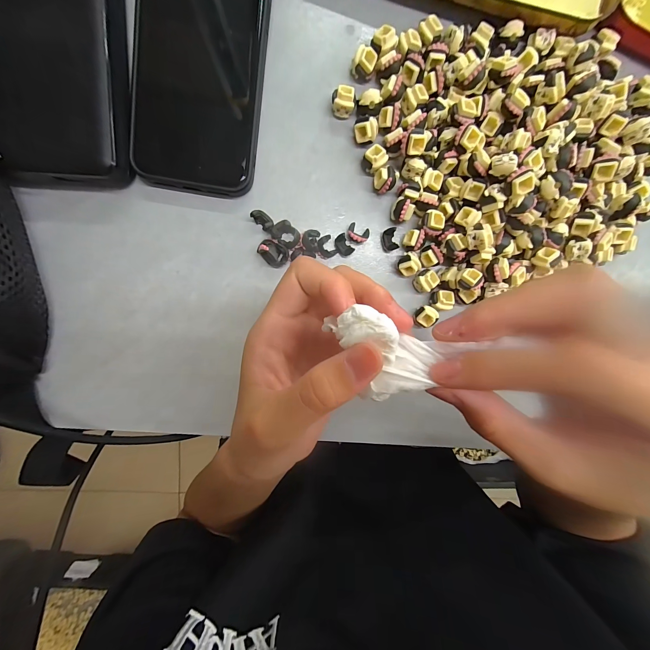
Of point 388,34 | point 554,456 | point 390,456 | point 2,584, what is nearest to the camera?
point 554,456

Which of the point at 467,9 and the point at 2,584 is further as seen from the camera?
the point at 2,584

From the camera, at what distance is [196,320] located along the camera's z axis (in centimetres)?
20.3

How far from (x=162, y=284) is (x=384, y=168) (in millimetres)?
177

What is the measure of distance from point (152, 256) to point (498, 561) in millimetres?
342

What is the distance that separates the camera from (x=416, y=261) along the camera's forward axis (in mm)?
198

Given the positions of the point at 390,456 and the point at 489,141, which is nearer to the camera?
the point at 489,141

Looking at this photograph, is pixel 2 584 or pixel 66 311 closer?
pixel 66 311

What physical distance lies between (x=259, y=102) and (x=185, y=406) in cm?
22.0

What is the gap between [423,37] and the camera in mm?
186

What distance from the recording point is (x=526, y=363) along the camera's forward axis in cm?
9.3

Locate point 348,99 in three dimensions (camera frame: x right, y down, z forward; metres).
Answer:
(0.016, -0.150, 0.184)

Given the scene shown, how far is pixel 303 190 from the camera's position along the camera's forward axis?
0.201 meters

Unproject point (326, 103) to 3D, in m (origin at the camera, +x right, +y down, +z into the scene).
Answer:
(0.001, -0.156, 0.195)

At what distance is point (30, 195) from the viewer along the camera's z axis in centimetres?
18.5

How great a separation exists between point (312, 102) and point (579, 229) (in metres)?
0.209

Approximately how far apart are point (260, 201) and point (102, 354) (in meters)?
0.159

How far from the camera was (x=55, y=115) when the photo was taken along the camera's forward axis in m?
0.161

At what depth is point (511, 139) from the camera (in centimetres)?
18.3

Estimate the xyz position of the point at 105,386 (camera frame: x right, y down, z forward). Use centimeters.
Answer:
(-16.2, 4.5, 20.5)

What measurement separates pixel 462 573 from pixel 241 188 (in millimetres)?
333

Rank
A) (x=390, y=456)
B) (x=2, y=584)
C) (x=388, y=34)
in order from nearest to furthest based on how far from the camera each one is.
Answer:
(x=388, y=34)
(x=390, y=456)
(x=2, y=584)

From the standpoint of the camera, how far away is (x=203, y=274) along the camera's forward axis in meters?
0.201
